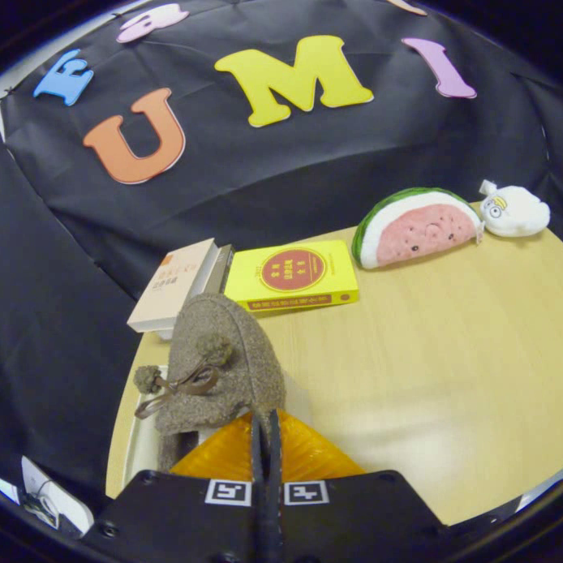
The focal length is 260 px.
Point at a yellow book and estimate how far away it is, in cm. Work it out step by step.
Position in the image: (285, 277)
Opposite edges: (226, 283), (354, 270)
Size in the image = sqrt((354 - 226)^2 + (283 - 270)^2) = 129 px
True size: about 27.1 cm
Distance from the camera = focal length * true size / size in the image = 260 * 27.1 / 129 = 54.6 cm
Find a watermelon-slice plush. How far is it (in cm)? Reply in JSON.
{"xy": [422, 221], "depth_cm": 44.1}
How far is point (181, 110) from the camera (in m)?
0.507
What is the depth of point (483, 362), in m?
0.300
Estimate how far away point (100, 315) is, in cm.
87.1
